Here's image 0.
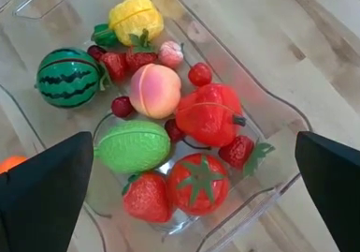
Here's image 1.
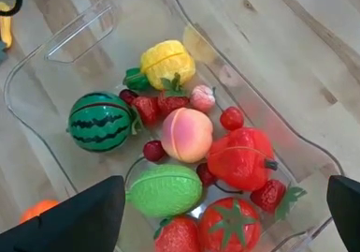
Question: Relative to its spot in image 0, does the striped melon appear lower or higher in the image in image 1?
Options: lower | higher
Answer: lower

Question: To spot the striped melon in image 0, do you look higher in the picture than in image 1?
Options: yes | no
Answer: yes

